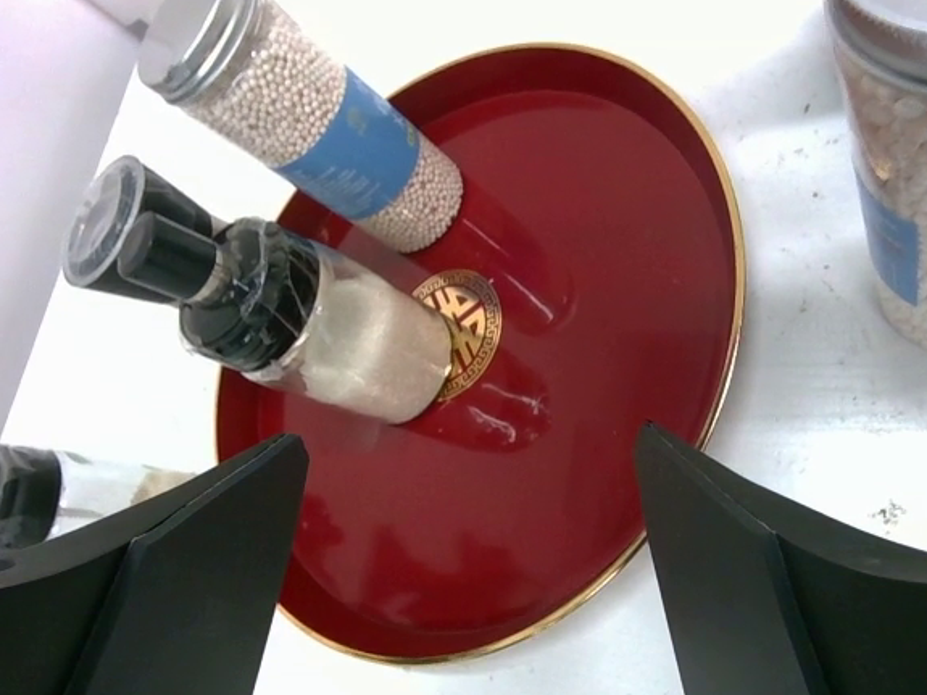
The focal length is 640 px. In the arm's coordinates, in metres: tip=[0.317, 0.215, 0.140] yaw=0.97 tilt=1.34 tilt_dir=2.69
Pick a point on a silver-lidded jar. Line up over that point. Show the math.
Silver-lidded jar: at (918, 34)
Where the gripper would land: (650, 517)
Gap right in the picture: about 0.102 m
Gap up in the picture: about 0.037 m
Picture right, in the arm's axes = (cos(yaw), sin(yaw)) = (cos(0.97), sin(0.97)) = (0.565, 0.825)
Picture up, in the arm's axes = (-sin(yaw), cos(yaw)) = (-0.825, 0.565)
Move = gap right * picture right + gap up * picture up = 0.102 * (0.565, 0.825) + 0.037 * (-0.825, 0.565) = (0.027, 0.105) m
Target = tip + move = (0.317, 0.215) + (0.027, 0.105) = (0.344, 0.320) m
Length of the move = sqrt(0.027^2 + 0.105^2) = 0.108 m
Already lined up (within 0.02 m)? 0.108 >= 0.02, so no
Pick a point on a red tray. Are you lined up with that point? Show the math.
Red tray: at (439, 550)
Where the gripper would land: (650, 517)
Gap right in the picture: about -0.099 m
Gap up in the picture: about -0.004 m
Picture right, in the arm's axes = (cos(yaw), sin(yaw)) = (cos(0.97), sin(0.97)) = (0.565, 0.825)
Picture up, in the arm's axes = (-sin(yaw), cos(yaw)) = (-0.825, 0.565)
Move = gap right * picture right + gap up * picture up = -0.099 * (0.565, 0.825) + (-0.004) * (-0.825, 0.565) = (-0.053, -0.084) m
Target = tip + move = (0.317, 0.215) + (-0.053, -0.084) = (0.264, 0.131) m
Length of the move = sqrt((-0.053)^2 + (-0.084)^2) = 0.099 m
Lined up (within 0.02 m)? 0.099 >= 0.02, so no
